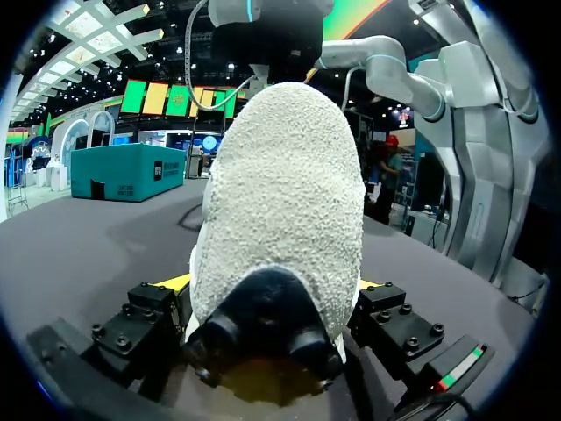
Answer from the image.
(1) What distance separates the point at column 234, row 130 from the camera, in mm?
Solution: 68 mm from the camera.
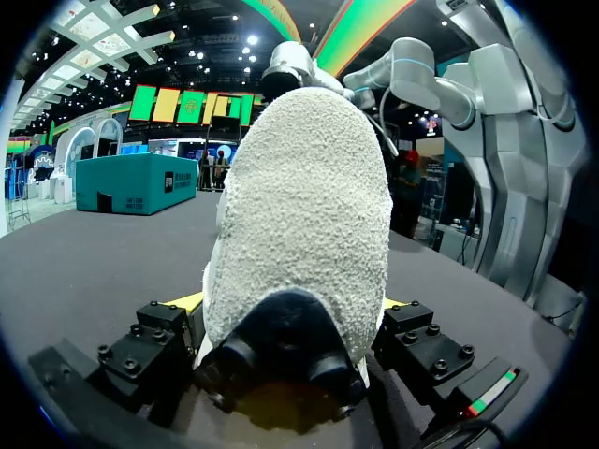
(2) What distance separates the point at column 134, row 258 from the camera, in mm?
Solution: 176 mm from the camera.
